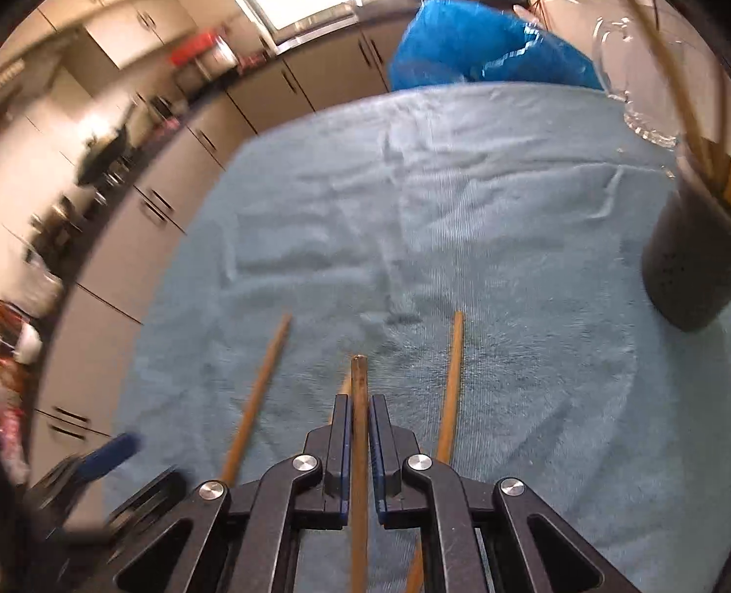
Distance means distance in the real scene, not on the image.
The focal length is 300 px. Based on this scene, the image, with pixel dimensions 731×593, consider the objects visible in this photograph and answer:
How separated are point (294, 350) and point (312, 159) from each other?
245mm

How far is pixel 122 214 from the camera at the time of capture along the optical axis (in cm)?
72.1

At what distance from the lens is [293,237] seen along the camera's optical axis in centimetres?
26.3

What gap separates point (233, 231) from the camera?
12.18 inches

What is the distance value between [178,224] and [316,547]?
1.148 meters

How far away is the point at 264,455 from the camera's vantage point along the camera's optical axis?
0.540 ft

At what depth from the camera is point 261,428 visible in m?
0.175

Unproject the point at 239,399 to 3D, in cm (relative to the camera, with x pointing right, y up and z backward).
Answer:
(-9.0, -7.2, -19.3)

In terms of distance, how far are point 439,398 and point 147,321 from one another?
334 mm

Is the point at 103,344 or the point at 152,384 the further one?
the point at 103,344

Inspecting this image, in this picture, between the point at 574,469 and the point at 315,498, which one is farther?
the point at 574,469

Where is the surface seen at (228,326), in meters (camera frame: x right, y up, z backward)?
(-0.116, -0.024, -0.234)

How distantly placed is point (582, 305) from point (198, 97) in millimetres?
1749

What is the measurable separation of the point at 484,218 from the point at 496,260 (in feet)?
0.129

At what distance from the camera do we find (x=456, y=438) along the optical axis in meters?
0.137

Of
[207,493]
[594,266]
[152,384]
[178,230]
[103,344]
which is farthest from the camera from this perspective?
[178,230]

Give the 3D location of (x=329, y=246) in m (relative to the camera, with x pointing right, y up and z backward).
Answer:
(-0.029, 0.040, -0.239)

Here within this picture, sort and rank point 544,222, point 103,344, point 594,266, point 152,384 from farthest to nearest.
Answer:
point 103,344 → point 152,384 → point 544,222 → point 594,266

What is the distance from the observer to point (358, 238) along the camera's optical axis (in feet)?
0.766

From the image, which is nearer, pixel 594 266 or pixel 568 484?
pixel 568 484

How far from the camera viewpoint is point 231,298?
250 mm

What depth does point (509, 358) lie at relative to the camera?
5.86 inches

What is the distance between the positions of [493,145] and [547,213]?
3.99 inches
